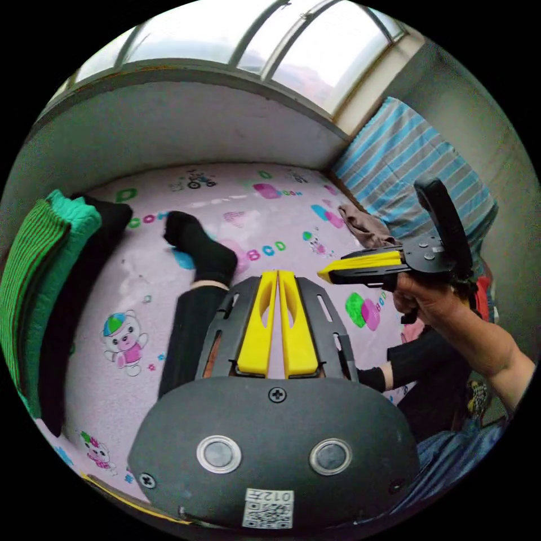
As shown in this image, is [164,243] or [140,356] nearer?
[140,356]

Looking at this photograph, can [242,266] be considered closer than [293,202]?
Yes

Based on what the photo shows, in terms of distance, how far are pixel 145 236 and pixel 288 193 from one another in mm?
588

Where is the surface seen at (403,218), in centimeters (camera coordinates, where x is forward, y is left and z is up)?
(74.9, -81.9, 35.4)

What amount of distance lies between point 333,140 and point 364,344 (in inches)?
47.45

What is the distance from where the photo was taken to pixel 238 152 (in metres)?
0.600

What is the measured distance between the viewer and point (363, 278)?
0.511ft

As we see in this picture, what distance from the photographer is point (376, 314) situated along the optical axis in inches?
20.13

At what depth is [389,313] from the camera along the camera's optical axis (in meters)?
0.559

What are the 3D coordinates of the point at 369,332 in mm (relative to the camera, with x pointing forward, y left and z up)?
(452, -328, -192)

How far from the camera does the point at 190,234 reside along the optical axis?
28.5cm

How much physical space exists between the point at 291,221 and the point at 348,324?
1.308 feet

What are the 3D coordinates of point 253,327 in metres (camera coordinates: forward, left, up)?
(0.079, 0.009, -0.027)

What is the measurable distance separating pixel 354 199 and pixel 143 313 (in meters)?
1.265

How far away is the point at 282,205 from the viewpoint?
0.586m

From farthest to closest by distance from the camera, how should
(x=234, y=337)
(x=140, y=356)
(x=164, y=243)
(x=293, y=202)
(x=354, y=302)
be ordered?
(x=293, y=202) > (x=354, y=302) > (x=164, y=243) > (x=140, y=356) > (x=234, y=337)

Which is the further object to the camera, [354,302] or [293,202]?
[293,202]

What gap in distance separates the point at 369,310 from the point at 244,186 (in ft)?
2.164

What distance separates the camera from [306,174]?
2.959 ft

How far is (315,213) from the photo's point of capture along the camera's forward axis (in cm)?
66.7

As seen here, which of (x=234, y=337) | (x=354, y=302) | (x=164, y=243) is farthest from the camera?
(x=354, y=302)

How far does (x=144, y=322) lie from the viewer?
0.238m

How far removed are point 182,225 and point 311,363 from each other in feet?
1.081
